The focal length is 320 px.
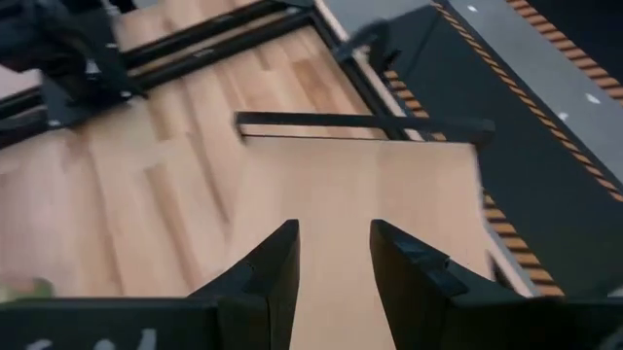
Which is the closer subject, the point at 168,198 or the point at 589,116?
the point at 168,198

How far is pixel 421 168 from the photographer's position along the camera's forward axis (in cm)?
26.4

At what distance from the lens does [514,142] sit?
124.6 centimetres

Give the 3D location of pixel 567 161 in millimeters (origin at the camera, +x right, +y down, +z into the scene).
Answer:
(992, -61, 1206)

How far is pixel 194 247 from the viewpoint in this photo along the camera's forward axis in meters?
0.396

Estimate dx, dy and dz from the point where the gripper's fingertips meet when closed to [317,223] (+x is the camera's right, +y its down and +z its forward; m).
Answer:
(-0.004, 0.018, 0.141)

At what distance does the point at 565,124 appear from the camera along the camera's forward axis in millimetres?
1266

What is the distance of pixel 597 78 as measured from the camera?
53.32 inches

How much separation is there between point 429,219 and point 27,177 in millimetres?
538

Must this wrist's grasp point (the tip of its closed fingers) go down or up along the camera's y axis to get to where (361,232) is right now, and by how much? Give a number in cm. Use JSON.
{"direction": "down", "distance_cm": 2.4}

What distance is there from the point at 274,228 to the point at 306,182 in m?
0.047

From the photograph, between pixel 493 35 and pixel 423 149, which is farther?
pixel 493 35

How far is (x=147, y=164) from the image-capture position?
44.4 cm

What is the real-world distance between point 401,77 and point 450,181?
1265mm

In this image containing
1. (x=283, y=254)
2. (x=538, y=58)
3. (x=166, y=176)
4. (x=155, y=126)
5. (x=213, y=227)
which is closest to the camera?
(x=283, y=254)

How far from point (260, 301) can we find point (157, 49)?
55.9 cm

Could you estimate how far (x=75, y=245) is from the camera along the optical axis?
1.327ft

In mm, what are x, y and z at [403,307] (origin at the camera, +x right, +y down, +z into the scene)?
(24, 34, 81)

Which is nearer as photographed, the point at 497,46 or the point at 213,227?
the point at 213,227

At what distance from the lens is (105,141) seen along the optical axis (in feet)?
1.519

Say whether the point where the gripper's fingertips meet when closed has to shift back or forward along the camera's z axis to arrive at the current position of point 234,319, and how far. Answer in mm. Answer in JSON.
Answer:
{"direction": "back", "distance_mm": 69}

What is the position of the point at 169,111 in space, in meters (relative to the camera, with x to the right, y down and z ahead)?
(-0.213, -0.101, 0.477)

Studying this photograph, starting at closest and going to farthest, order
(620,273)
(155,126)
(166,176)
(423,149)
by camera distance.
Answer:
(423,149), (166,176), (155,126), (620,273)

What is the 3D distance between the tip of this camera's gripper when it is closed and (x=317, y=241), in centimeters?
13.9

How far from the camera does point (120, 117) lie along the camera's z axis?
1.570 ft

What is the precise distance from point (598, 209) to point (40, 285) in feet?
5.124

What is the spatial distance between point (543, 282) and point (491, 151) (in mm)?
497
